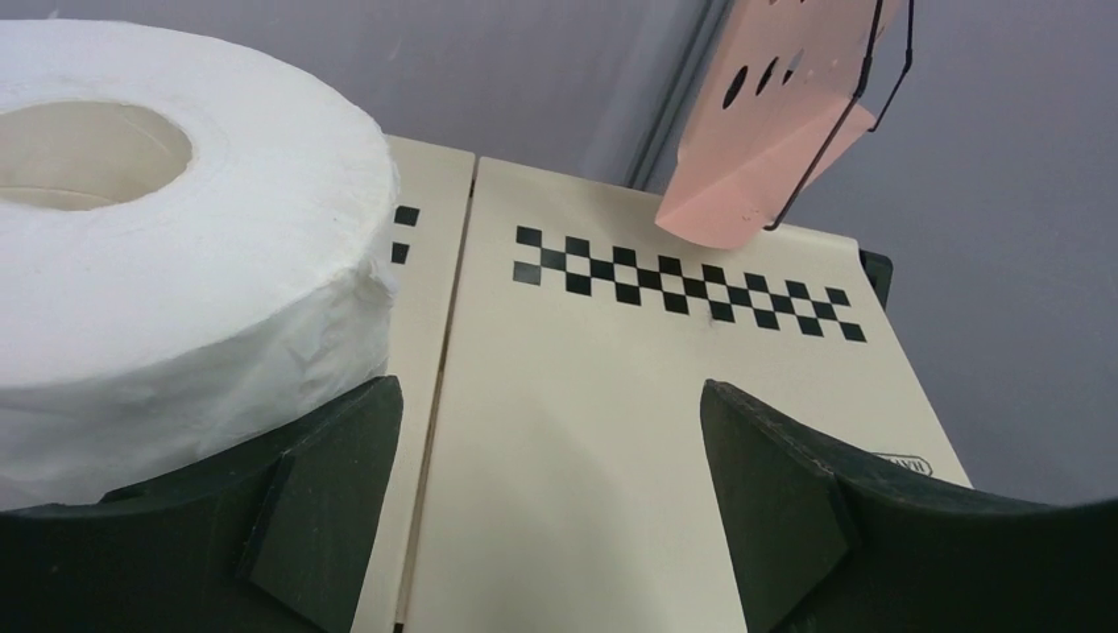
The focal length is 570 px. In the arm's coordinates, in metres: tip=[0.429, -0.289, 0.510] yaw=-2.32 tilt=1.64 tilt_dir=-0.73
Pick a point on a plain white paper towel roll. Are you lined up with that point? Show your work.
Plain white paper towel roll: pixel (199, 178)
Where the gripper would land, going straight down: (507, 492)
Gap right in the picture ≈ -0.076 m
Gap up in the picture ≈ 0.000 m
Picture right, in the arm's axes = (cos(yaw), sin(yaw)) = (cos(-2.32), sin(-2.32)) = (-0.681, -0.732)
Picture up, in the arm's axes = (-sin(yaw), cos(yaw)) = (0.732, -0.681)
Move = gap right × picture right + gap up × picture up = -0.076 × (-0.681, -0.732) + 0.000 × (0.732, -0.681) = (0.052, 0.056) m
New position = tip + move = (0.429, -0.289) + (0.052, 0.056) = (0.481, -0.233) m
Distance to move = √(0.052² + 0.056²) = 0.076 m
Lined up (within 0.02 m)? 0.076 ≥ 0.02, so no
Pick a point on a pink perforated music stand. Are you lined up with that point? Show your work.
Pink perforated music stand: pixel (754, 177)
Where the gripper would land, going straight down: (507, 492)
Gap right in the picture ≈ 0.130 m
Gap up in the picture ≈ 0.202 m
Picture right, in the arm's axes = (cos(yaw), sin(yaw)) = (cos(-2.32), sin(-2.32)) = (-0.681, -0.732)
Picture up, in the arm's axes = (-sin(yaw), cos(yaw)) = (0.732, -0.681)
Move = gap right × picture right + gap up × picture up = 0.130 × (-0.681, -0.732) + 0.202 × (0.732, -0.681) = (0.059, -0.233) m
New position = tip + move = (0.429, -0.289) + (0.059, -0.233) = (0.488, -0.522) m
Distance to move = √(0.059² + (-0.233)²) = 0.240 m
Lined up (within 0.02 m)? 0.240 ≥ 0.02, so no
